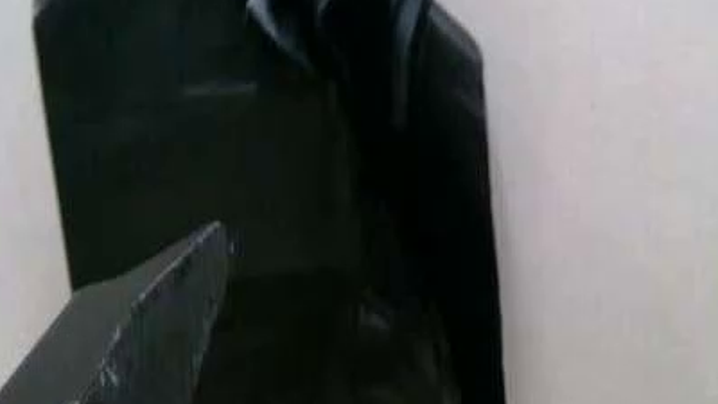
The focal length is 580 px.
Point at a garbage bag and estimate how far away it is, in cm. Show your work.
Position in the image: (257, 70)
Edges: (55, 170), (485, 139)
Span in the image = √((485 − 55)² + (170 − 139)²) = 431 px
Physical span ≈ 30.0 cm
Depth = focal length × physical span / span in the image = 580 × 30.0 / 431 = 40.4 cm
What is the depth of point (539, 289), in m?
0.489
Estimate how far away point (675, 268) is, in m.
0.475
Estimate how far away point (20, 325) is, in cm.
53.6
